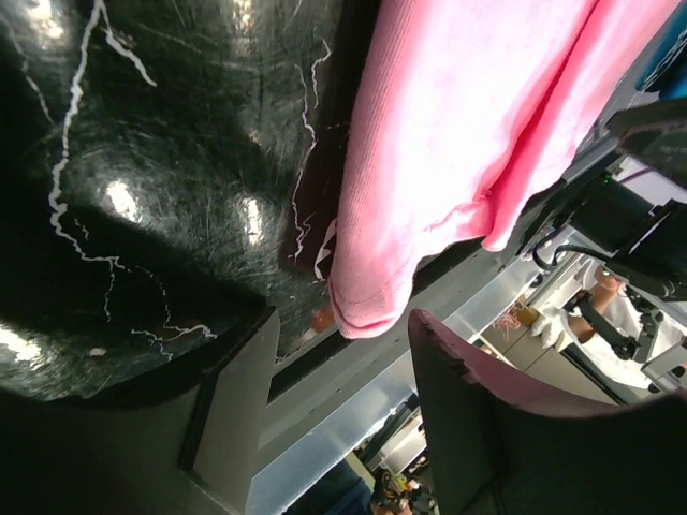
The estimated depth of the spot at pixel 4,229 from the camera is 2.6 inches.
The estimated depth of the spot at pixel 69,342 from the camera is 3.7 inches.
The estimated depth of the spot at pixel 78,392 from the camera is 4.3 inches.
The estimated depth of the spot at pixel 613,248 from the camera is 16.6 inches.
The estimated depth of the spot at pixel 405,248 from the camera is 5.9 inches.
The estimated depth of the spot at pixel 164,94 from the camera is 2.8 inches.
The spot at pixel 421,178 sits 5.6 inches from the camera.
